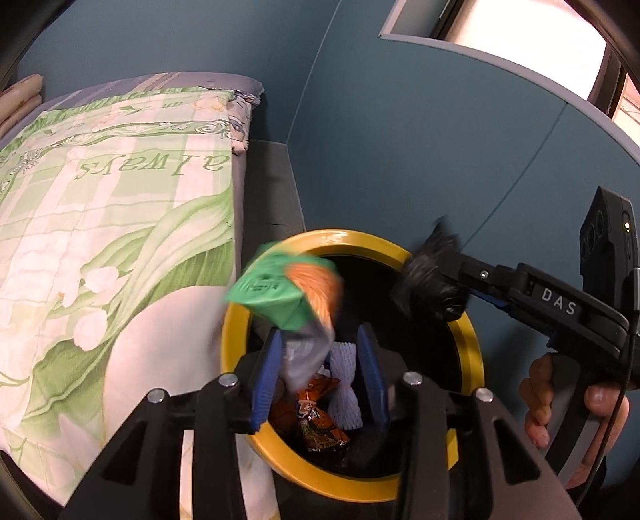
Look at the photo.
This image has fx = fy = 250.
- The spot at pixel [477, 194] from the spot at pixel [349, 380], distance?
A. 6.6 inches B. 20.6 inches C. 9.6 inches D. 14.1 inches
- D
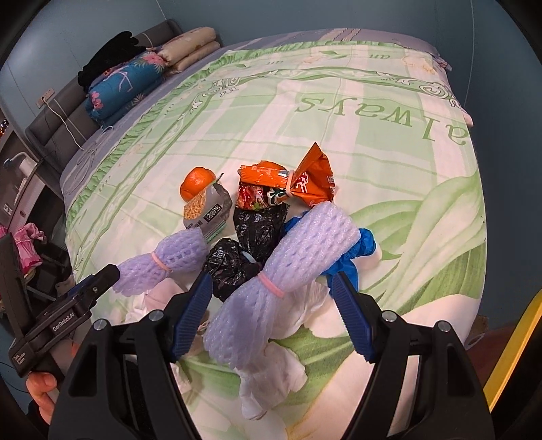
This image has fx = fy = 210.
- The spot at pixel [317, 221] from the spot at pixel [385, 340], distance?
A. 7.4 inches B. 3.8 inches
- B
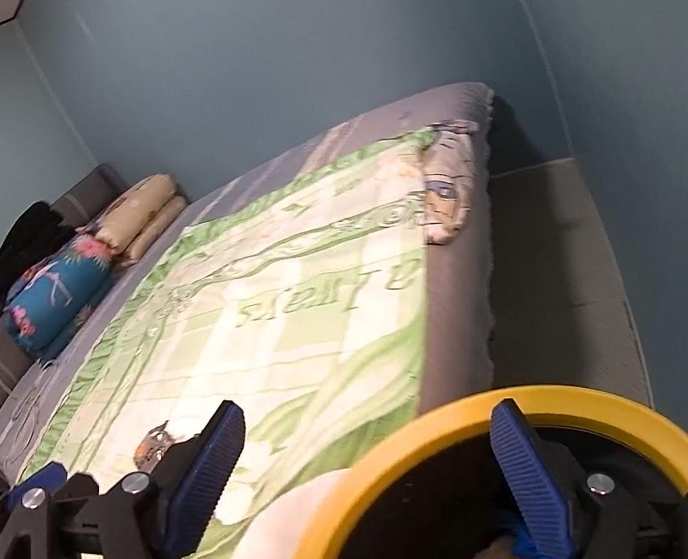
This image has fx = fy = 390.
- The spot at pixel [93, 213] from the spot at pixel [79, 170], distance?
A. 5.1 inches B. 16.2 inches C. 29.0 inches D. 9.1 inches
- B
